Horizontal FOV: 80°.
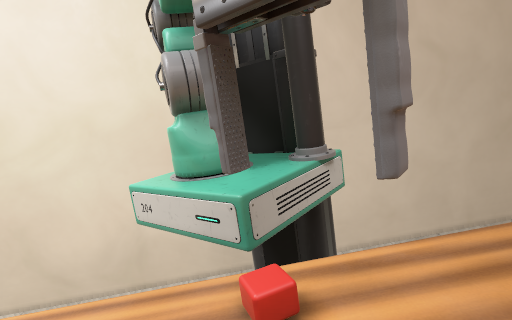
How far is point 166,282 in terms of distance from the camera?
171.6 centimetres

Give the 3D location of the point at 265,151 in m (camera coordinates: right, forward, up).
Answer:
(0.023, 0.721, 0.020)

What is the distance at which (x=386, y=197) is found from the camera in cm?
177.3

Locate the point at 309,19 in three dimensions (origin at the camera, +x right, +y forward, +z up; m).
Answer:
(0.093, 0.531, 0.245)

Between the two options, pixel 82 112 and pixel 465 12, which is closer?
pixel 82 112

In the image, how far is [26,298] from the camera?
165.0 centimetres

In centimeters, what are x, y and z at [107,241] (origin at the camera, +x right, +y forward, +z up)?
(-80.4, 164.7, -44.2)

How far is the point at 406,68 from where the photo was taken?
0.157 metres

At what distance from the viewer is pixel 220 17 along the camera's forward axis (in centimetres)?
19.6

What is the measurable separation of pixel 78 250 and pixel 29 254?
0.249 meters

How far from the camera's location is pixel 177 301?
268 millimetres

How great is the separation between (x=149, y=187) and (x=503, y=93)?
2064 millimetres

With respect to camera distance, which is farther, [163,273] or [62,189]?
[163,273]

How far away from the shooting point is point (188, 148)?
1.715ft

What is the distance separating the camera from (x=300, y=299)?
246 mm

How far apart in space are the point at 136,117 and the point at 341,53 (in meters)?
1.128

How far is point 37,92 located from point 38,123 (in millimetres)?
152

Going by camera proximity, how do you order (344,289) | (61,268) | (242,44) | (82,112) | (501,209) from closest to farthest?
(344,289) → (242,44) → (82,112) → (61,268) → (501,209)

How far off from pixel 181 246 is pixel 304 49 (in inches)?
56.48

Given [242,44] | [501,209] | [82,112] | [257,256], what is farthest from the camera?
[501,209]

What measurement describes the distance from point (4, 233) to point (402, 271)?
197.6 cm

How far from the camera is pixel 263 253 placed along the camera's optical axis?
79.9cm

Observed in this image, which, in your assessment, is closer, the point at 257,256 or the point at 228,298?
the point at 228,298
